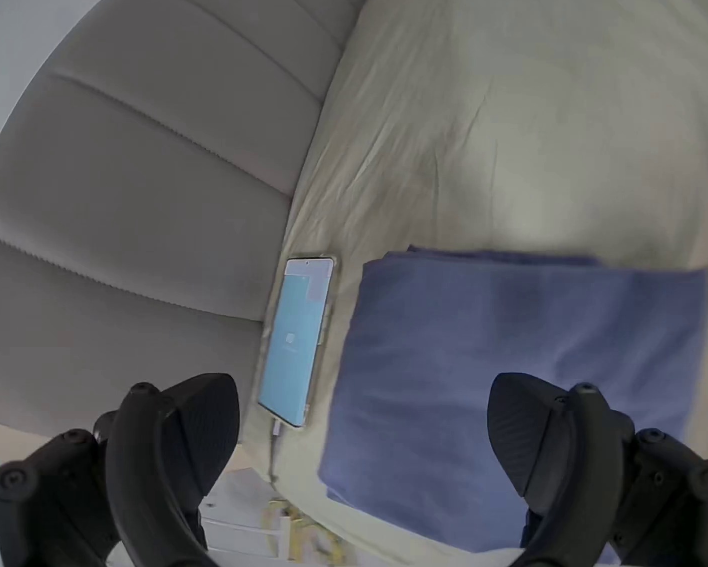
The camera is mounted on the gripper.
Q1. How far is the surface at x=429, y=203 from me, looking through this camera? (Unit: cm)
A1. approximately 22.6 centimeters

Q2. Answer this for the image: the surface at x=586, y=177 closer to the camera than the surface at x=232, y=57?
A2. yes

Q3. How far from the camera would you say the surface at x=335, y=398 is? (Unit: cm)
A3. approximately 20.5 centimeters

